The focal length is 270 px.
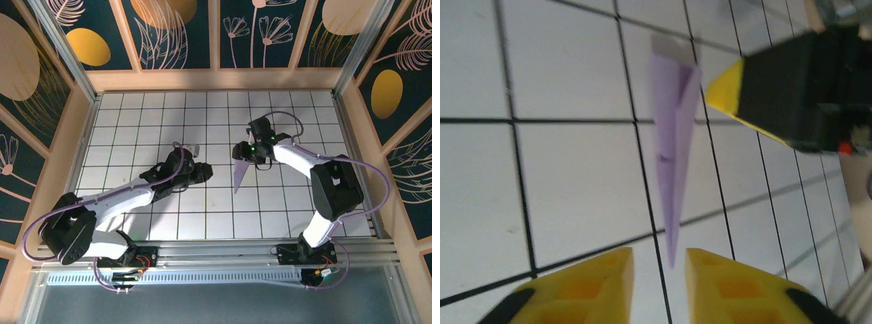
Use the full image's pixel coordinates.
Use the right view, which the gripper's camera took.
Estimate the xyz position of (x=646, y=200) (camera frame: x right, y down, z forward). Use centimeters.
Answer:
(-0.7, 3.2, 23.3)

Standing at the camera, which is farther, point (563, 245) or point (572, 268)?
point (563, 245)

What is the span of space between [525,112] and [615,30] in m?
0.117

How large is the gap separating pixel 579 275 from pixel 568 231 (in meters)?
0.124

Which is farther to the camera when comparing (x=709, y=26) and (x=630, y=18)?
(x=709, y=26)

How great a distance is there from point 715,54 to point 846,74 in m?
0.220

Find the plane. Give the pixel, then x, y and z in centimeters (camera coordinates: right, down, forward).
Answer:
[673, 155], at (1.8, -0.8, 26.1)

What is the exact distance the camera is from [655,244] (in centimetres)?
23.2

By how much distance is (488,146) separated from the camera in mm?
166

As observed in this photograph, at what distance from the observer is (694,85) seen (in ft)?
0.977

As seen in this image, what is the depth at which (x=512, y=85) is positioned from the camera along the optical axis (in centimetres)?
18.1

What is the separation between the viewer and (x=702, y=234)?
26.8cm

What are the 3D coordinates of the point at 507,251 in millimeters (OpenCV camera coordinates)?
(-91, 54, 163)

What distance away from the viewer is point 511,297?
6.1cm

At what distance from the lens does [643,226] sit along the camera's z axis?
8.92 inches

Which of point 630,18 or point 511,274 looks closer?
point 511,274

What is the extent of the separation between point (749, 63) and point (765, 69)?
0.011 m

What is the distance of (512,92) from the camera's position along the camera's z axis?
180mm
